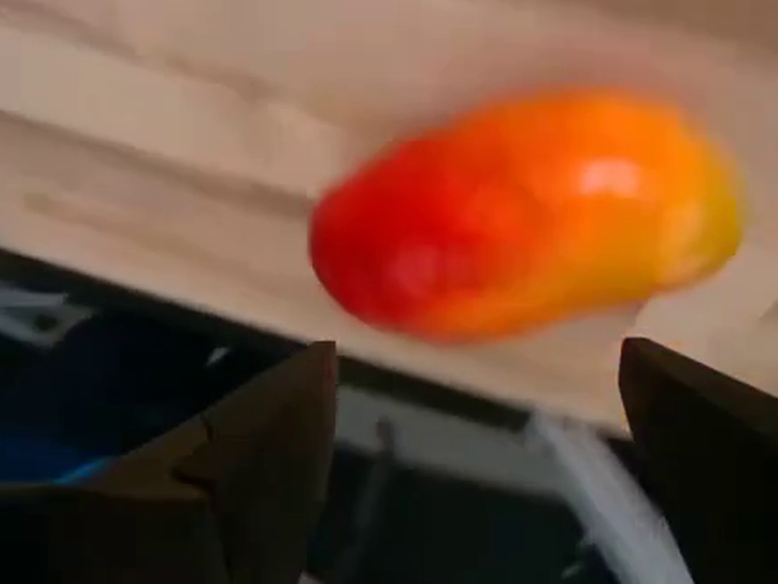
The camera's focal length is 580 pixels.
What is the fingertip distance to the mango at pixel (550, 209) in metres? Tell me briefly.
Around 0.045 meters to the mango at pixel (550, 209).
